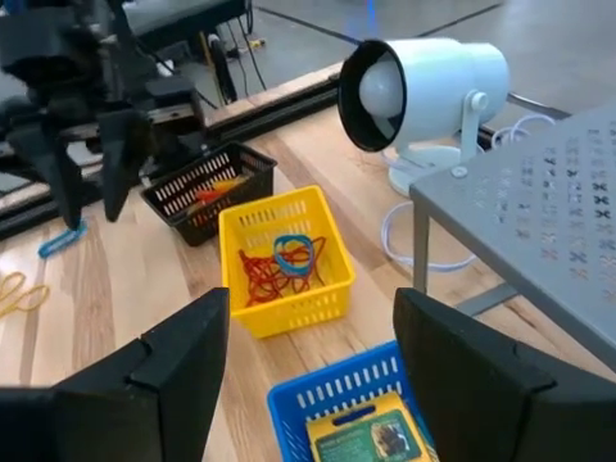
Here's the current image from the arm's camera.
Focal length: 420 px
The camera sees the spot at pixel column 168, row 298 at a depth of 17.9 inches.
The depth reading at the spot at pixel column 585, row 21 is 118.8 inches.
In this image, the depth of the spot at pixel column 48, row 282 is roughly 20.3 inches.
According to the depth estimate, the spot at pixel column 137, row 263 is 20.1 inches from the camera.
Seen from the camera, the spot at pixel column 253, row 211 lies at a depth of 18.2 inches.
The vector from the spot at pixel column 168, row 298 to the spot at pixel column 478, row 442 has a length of 16.8 inches.
